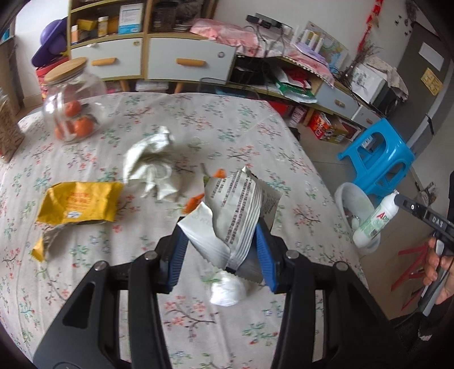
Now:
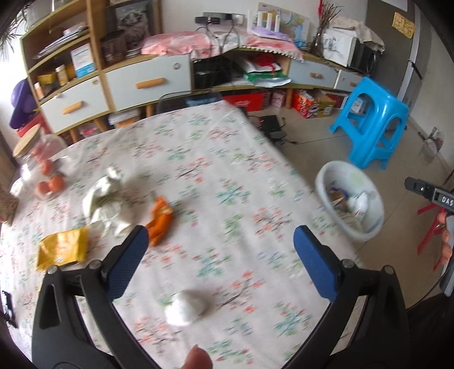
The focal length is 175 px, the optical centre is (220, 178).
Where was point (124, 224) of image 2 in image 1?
[171, 189]
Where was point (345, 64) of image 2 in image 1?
[368, 101]
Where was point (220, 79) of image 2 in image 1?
[254, 80]
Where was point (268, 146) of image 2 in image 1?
[304, 154]
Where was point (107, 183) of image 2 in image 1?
[164, 141]
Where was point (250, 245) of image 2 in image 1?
[290, 234]
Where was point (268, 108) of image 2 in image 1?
[288, 120]
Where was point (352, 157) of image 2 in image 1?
hidden
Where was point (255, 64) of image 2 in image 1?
[288, 76]
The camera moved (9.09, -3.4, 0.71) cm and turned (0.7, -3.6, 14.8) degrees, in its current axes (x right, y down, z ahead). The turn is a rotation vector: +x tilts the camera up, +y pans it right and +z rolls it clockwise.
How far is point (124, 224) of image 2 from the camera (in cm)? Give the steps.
Match in image 1: (171, 189)
Lens distortion: too large to triangulate
Depth ≈ 20.9 cm
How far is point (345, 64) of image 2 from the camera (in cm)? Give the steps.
Match in image 1: (368, 101)
Lens distortion: too large to triangulate
Depth ≈ 78.8 cm
